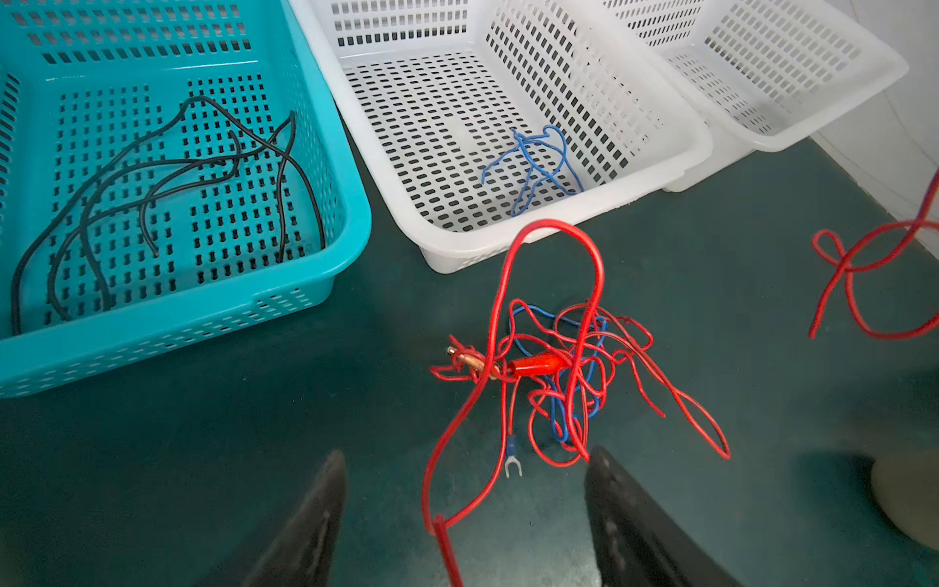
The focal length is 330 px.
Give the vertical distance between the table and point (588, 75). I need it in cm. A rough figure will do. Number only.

7

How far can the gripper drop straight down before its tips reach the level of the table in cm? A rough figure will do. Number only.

15

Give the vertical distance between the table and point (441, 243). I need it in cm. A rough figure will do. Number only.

11

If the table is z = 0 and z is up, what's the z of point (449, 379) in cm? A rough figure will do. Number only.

0

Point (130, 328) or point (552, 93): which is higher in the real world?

point (130, 328)

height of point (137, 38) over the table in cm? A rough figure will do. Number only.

3

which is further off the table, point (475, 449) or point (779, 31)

point (779, 31)

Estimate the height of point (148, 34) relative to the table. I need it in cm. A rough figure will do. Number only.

3

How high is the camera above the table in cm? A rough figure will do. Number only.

25

